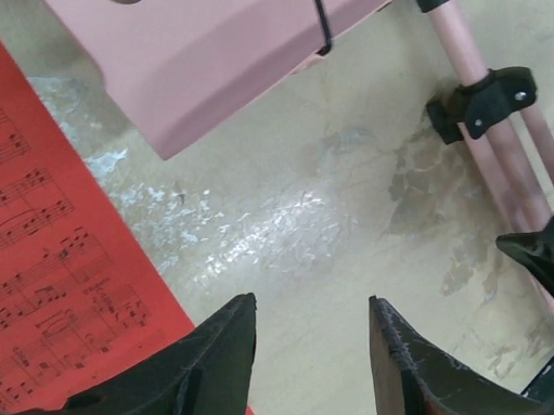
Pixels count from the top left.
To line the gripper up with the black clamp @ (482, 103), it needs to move 106 mm right.
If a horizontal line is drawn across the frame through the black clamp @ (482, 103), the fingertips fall below it.
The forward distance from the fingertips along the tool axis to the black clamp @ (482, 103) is 185 mm.
